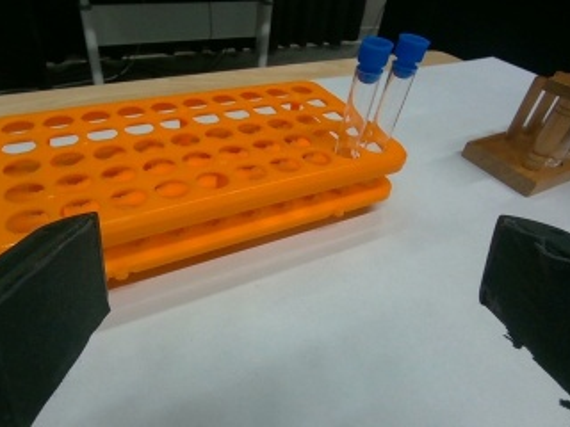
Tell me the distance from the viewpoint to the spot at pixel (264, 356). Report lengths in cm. ~18.5 cm
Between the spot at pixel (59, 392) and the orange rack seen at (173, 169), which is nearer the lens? the spot at pixel (59, 392)
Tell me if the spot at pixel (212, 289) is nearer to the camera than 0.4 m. yes
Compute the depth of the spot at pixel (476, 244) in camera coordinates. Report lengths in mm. ~271 mm
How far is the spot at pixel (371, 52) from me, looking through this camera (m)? ~0.199 m
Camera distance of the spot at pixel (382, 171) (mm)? ~251 mm
